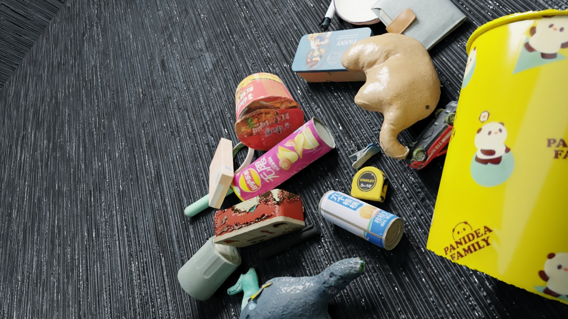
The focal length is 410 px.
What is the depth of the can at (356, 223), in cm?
65.4
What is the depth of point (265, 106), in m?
0.78
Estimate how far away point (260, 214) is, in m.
0.73
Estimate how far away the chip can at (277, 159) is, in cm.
78.7
